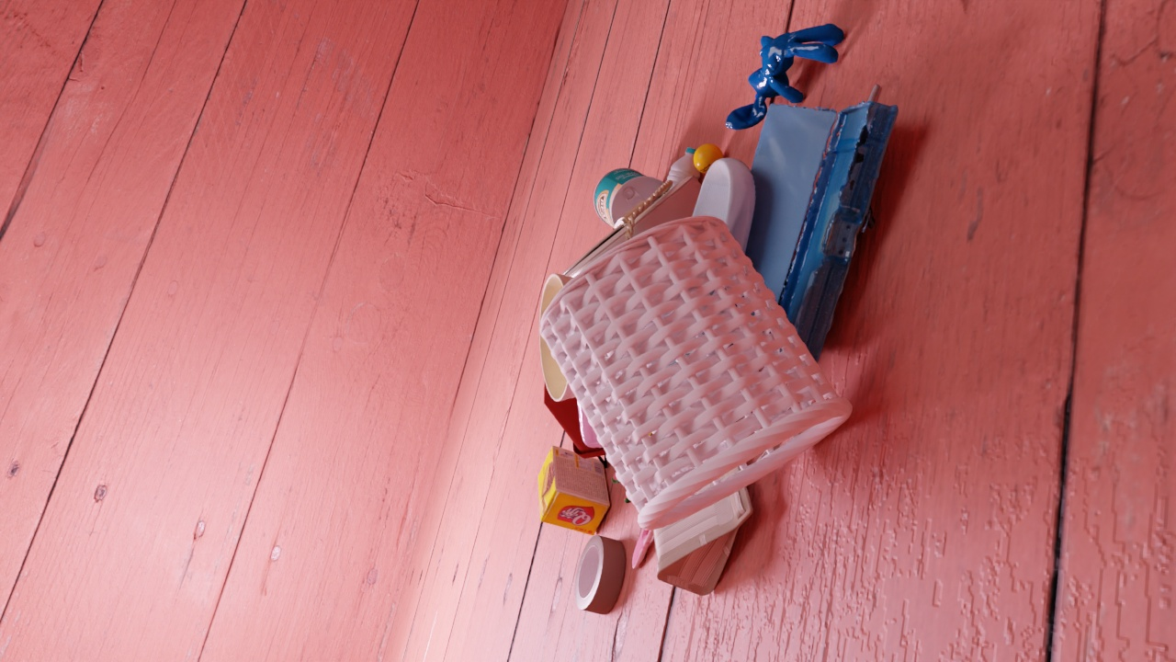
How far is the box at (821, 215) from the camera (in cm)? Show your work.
Edge pixels: (885, 104), (814, 358)
Physical span ≈ 24.5 cm
Span in pixels = √((885 − 814)² + (358 − 104)²) = 264 px
Focal length ≈ 840 px
Depth = focal length × physical span ÷ span in pixels = 840 × 24.5 ÷ 264 = 78.0 cm
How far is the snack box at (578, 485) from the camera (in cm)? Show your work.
Edge pixels: (573, 452), (573, 530)
Physical span ≈ 11.1 cm
Span in pixels = 530 − 452 = 78 px
Depth = focal length × physical span ÷ span in pixels = 840 × 11.1 ÷ 78 = 119.5 cm
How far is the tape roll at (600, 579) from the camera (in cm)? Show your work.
Edge pixels: (608, 537), (591, 612)
Physical span ≈ 9.7 cm
Span in pixels = √((608 − 591)² + (612 − 537)²) = 77 px
Depth = focal length × physical span ÷ span in pixels = 840 × 9.7 ÷ 77 = 105.8 cm
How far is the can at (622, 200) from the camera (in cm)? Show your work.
Edge pixels: (604, 222), (652, 177)
Physical span ≈ 10.4 cm
Span in pixels = √((652 − 604)² + (222 − 177)²) = 66 px
Depth = focal length × physical span ÷ span in pixels = 840 × 10.4 ÷ 66 = 132.4 cm
